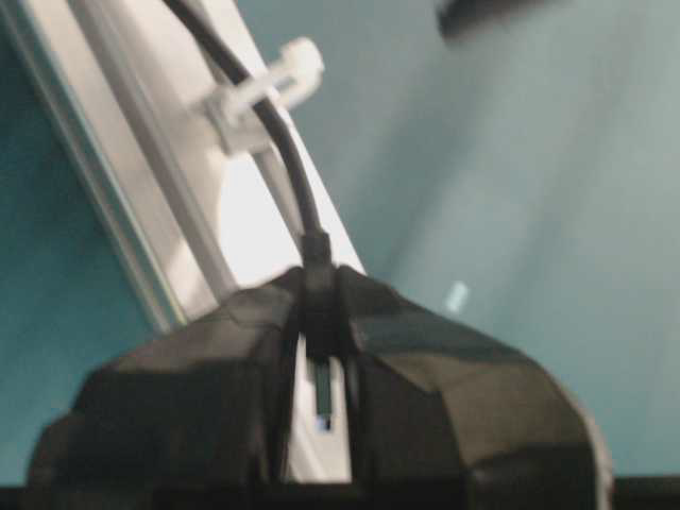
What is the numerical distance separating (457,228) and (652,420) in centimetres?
13.2

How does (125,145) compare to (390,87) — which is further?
(390,87)

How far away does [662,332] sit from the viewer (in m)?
0.31

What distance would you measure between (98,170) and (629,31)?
28.4 centimetres

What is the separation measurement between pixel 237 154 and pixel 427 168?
0.321 feet

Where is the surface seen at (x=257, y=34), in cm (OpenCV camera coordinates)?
(-2.3, -7.4, 23.0)

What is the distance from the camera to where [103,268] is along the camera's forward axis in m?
0.19

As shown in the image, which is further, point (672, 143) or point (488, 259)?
point (672, 143)

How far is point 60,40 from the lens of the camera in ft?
0.54

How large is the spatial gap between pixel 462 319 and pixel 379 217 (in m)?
0.05

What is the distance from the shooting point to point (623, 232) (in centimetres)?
31.0

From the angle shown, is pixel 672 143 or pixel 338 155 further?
pixel 672 143

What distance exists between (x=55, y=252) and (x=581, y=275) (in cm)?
21.2

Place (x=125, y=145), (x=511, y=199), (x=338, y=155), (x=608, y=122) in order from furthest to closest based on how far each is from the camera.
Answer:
1. (x=608, y=122)
2. (x=511, y=199)
3. (x=338, y=155)
4. (x=125, y=145)

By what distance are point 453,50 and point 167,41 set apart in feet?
0.45

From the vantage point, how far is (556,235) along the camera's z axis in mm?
287

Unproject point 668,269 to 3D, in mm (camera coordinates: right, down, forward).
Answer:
(164, 8, 323)

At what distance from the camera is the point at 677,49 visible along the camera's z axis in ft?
1.18

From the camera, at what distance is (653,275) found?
31.6cm

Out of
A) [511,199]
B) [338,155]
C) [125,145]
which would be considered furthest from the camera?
[511,199]

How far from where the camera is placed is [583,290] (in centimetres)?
29.0

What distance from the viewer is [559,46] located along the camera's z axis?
0.31m

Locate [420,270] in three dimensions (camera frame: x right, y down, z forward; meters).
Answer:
(0.034, 0.006, 0.247)
